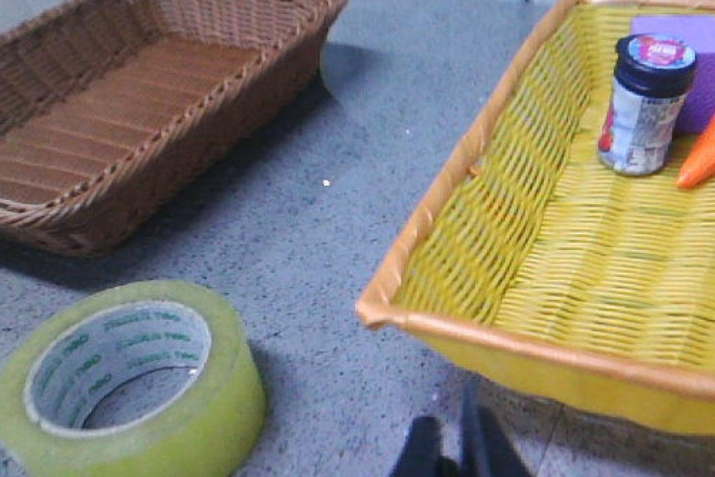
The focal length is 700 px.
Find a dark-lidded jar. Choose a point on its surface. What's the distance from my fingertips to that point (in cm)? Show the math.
Where the fingertips would meet: pixel (461, 467), depth ≈ 11.7 cm
Dark-lidded jar: pixel (655, 63), depth ≈ 41.9 cm
Ahead = object depth - fingertip depth = 41.9 - 11.7 = 30.2 cm
Right of the fingertips ≈ 12.3 cm
Down from the fingertips ≈ -15.7 cm
Distance = √(ahead² + right² + down²) = √(30.2² + 12.3² + (-15.7)²) = 36.2 cm
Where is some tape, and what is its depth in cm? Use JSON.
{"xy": [136, 470], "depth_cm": 29.2}
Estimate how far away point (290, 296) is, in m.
0.419
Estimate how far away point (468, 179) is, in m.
0.404
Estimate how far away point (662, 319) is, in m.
0.372
